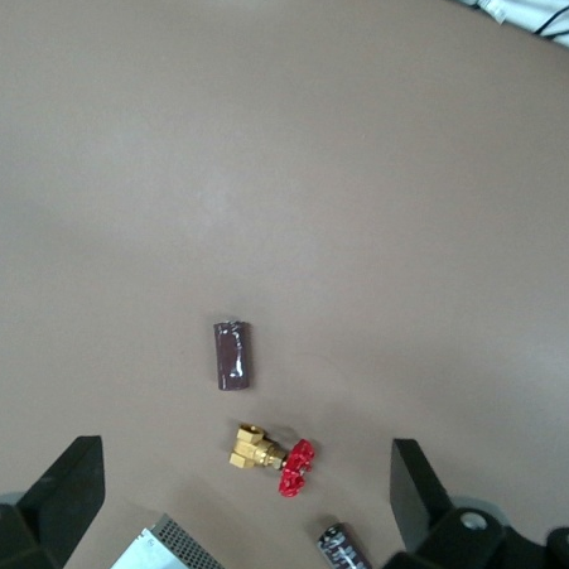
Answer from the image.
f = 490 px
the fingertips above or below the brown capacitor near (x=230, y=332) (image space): below
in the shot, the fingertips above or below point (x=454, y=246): below
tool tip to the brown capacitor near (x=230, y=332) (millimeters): 290
